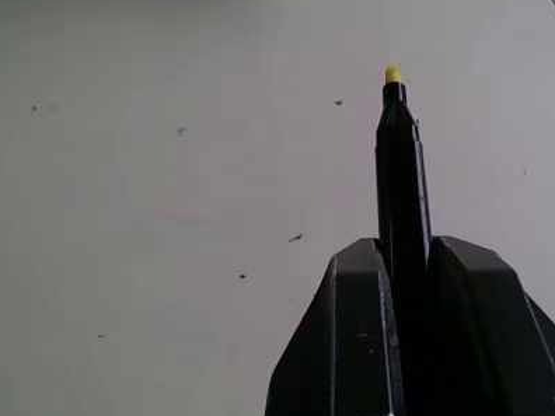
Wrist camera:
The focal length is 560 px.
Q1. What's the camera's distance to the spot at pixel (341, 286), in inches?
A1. Roughly 2.9 in.

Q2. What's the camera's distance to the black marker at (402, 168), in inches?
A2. Roughly 3.9 in.

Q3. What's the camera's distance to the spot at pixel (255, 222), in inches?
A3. Roughly 7.9 in.

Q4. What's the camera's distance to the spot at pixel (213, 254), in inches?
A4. Roughly 7.6 in.

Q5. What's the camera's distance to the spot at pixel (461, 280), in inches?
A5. Roughly 2.9 in.

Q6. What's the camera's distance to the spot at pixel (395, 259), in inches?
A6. Roughly 3.5 in.

